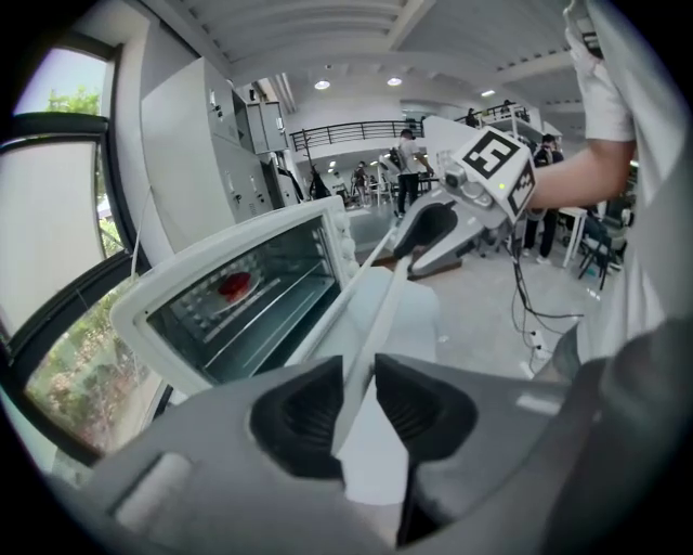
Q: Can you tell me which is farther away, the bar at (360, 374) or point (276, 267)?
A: point (276, 267)
